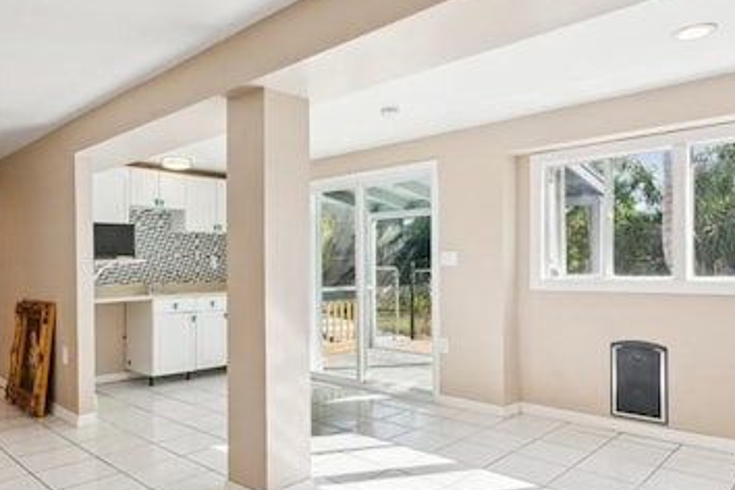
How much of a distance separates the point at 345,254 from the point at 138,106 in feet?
9.59

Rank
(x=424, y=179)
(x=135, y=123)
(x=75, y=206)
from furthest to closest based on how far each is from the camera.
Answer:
(x=424, y=179), (x=75, y=206), (x=135, y=123)

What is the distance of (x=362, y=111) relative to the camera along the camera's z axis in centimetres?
395

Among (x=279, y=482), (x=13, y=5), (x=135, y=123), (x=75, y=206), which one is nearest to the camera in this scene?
(x=13, y=5)

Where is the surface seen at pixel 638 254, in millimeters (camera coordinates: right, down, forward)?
(1914, 72, 4024)

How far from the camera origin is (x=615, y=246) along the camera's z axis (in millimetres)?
4147

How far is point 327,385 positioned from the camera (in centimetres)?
559

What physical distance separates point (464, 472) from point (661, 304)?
1809 millimetres

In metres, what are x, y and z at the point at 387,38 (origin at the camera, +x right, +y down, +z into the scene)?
(0.07, -0.76, 2.08)

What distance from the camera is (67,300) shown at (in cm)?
425

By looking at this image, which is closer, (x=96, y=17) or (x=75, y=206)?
(x=96, y=17)

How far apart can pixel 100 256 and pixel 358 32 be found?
13.4 ft

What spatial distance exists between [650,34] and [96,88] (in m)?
3.06

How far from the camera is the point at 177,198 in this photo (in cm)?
590

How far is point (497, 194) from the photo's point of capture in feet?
14.6

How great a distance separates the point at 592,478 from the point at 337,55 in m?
2.63

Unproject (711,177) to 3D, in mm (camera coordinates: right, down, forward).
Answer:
(2234, -435, 3737)

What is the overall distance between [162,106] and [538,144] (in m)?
2.67

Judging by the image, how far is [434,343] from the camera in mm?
4839

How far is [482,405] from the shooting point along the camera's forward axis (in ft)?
14.6

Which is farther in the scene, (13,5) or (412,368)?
(412,368)

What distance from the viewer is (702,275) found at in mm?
3719
